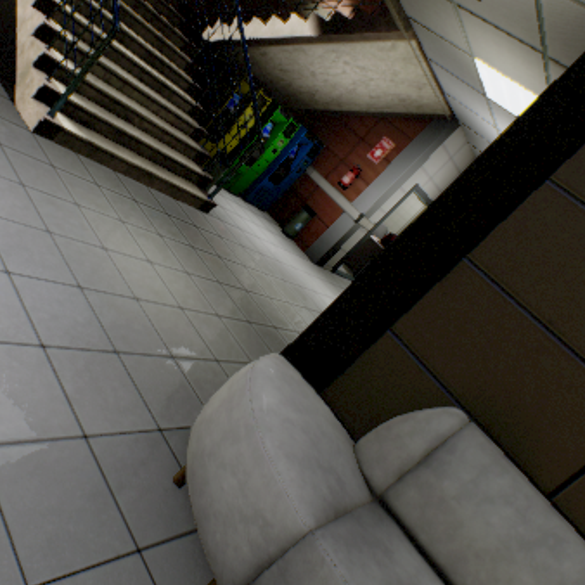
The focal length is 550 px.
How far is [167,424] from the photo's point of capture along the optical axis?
2.84 m

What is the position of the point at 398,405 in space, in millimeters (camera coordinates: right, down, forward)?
(489, 523, 2794)

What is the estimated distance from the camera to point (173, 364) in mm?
3348

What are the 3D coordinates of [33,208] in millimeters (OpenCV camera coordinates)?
(-1702, -554, 3422)

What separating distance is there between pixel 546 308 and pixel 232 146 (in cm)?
629

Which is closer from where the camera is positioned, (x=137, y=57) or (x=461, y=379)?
(x=461, y=379)

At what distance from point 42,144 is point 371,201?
20.0 feet

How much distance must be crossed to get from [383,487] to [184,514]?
33.7 inches

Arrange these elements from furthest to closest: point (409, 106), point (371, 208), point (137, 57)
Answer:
1. point (371, 208)
2. point (409, 106)
3. point (137, 57)

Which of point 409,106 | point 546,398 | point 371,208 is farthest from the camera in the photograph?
point 371,208

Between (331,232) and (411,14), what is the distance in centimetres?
411

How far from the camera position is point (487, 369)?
2.65 meters

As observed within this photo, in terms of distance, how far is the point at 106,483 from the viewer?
222cm

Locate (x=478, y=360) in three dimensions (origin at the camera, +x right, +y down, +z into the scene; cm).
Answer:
(82, 29, 267)

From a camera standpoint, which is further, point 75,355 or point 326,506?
point 75,355

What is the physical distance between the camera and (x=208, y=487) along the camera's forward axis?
7.31 feet

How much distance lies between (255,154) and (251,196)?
982 mm

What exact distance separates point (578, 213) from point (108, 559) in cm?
236

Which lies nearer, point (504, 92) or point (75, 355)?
point (75, 355)

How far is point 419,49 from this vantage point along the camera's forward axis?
23.1ft

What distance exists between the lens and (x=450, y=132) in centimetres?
922

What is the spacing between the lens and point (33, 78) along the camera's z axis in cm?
449

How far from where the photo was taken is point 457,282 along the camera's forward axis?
2752mm
